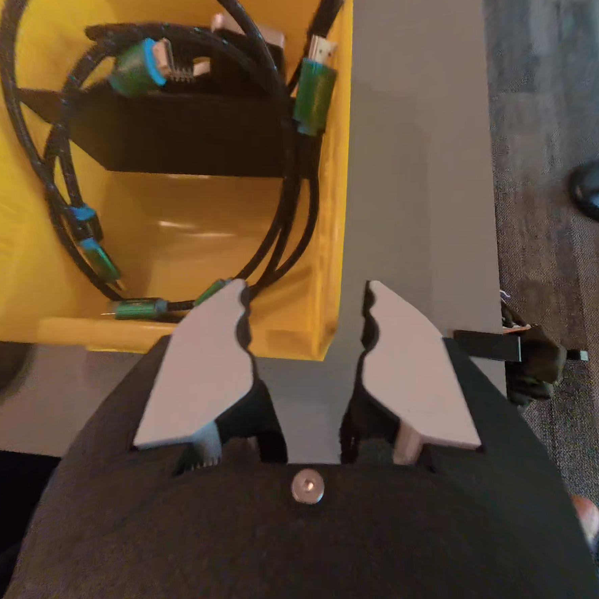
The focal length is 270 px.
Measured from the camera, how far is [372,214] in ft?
0.735

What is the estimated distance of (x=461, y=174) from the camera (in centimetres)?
22.7

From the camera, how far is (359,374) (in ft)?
0.256

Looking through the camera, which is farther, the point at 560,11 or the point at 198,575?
the point at 560,11

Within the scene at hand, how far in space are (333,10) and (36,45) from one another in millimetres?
190

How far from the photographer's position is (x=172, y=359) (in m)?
0.083

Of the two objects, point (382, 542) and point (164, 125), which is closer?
point (382, 542)

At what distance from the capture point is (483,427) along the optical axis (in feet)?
0.207

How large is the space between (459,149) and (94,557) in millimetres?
307

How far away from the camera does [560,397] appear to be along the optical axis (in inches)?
32.02

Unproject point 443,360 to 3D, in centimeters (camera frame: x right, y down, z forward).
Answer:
(4.4, 1.9, 8.1)

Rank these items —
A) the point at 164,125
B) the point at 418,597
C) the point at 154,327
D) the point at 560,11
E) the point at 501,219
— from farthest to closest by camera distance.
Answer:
the point at 560,11 → the point at 501,219 → the point at 164,125 → the point at 154,327 → the point at 418,597

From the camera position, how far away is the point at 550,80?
41.78 inches

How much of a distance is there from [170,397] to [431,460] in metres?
0.064

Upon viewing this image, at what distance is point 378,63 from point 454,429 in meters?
0.324

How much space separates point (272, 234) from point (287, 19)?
18.7 centimetres

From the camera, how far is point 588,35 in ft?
3.590

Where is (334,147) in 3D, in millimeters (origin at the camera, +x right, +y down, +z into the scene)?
(18, -76, 135)

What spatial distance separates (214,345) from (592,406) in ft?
3.970

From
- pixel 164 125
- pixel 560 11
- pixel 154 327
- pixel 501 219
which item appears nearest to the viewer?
pixel 154 327

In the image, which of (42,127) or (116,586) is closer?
(116,586)

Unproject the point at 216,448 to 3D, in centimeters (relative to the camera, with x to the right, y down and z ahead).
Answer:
(-2.0, 3.7, 6.8)

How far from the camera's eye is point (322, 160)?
0.531ft
